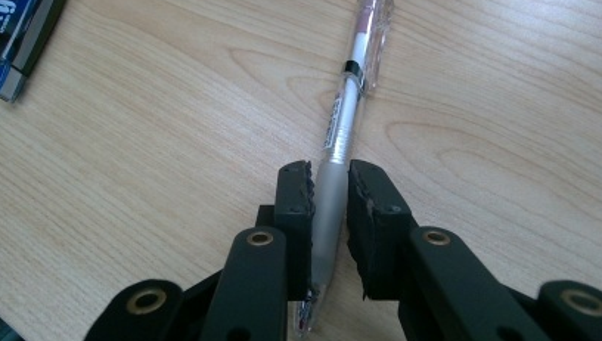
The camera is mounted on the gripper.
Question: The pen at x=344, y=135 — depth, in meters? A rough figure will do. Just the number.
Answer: 0.10

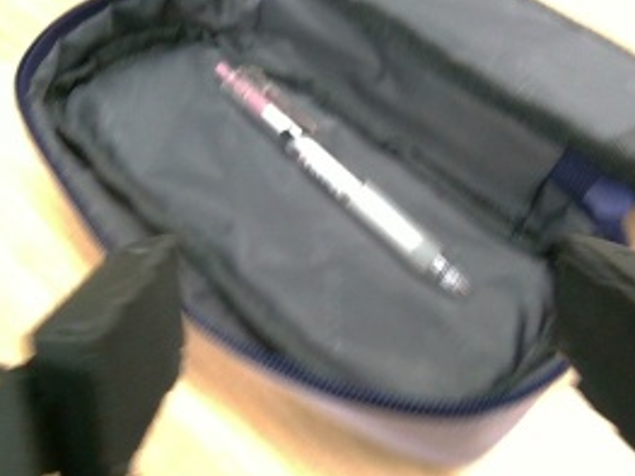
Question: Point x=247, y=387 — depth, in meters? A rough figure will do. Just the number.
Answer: 0.18

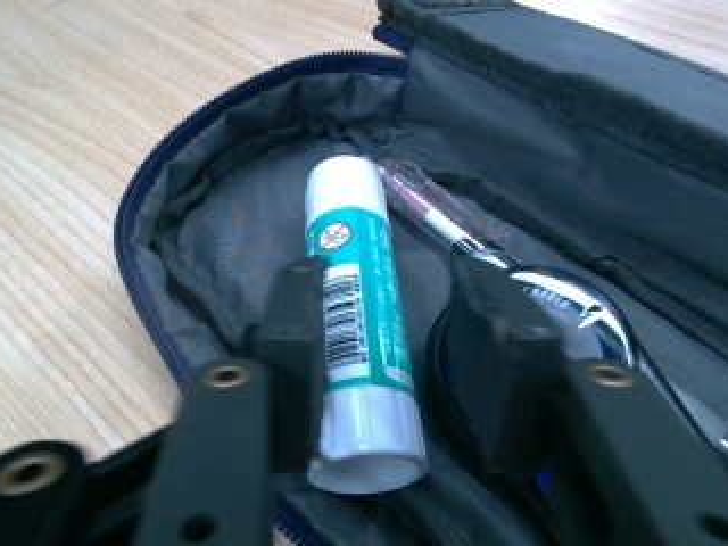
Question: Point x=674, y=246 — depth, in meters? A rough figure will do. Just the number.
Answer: 0.14

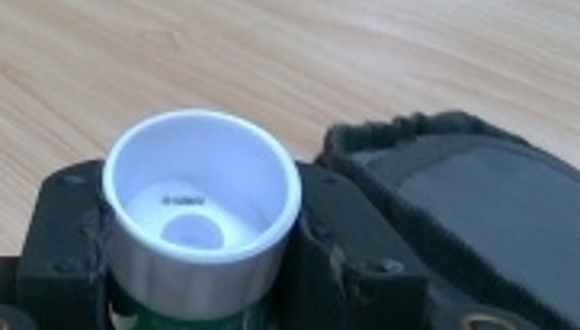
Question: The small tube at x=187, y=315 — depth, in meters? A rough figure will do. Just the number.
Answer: 0.09

